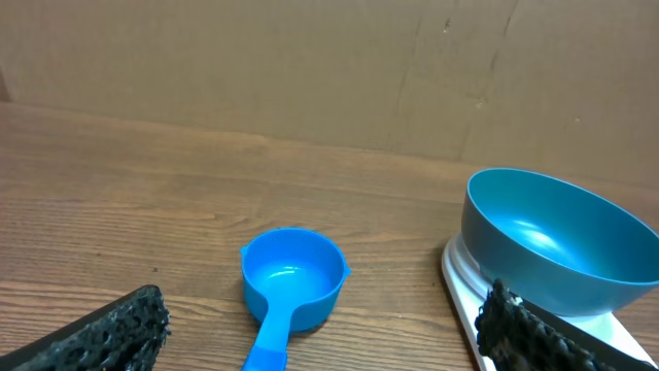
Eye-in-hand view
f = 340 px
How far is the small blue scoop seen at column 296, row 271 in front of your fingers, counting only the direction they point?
17.9 centimeters
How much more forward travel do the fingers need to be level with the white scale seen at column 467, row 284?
17.3 centimeters
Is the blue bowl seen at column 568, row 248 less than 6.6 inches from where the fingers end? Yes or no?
no
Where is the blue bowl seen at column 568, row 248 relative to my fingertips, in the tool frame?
right: 25.5 centimeters, down: 14.4 centimeters and forward: 21.9 centimeters
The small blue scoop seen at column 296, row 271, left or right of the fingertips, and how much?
left: 3.3 centimeters
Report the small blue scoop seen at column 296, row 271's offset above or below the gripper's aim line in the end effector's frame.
down: 14.0 centimeters
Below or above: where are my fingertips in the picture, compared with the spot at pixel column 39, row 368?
above
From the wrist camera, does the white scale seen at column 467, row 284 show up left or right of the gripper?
right
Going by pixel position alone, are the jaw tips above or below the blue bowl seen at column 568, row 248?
below
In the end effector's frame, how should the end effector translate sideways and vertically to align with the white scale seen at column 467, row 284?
right: 13.1 centimeters and down: 15.1 centimeters
